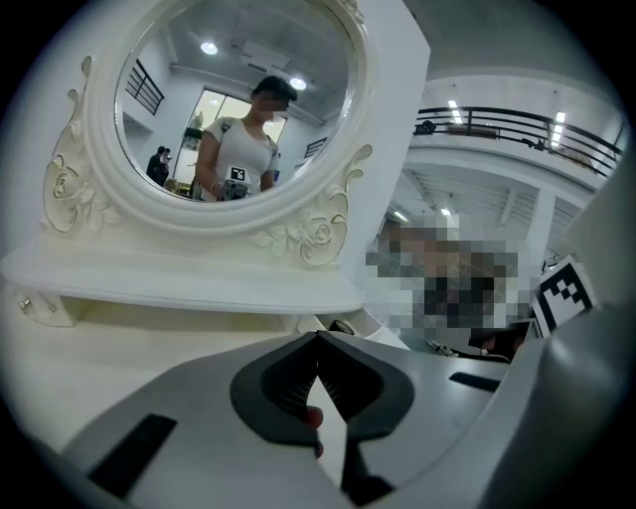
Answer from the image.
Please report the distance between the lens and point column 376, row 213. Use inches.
17 inches.
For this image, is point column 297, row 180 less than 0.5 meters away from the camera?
Yes.
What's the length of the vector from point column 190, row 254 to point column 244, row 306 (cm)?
14 centimeters.
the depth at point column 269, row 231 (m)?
0.27 meters.
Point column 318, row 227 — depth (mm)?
297 millimeters.
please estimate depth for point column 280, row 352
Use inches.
3 inches.
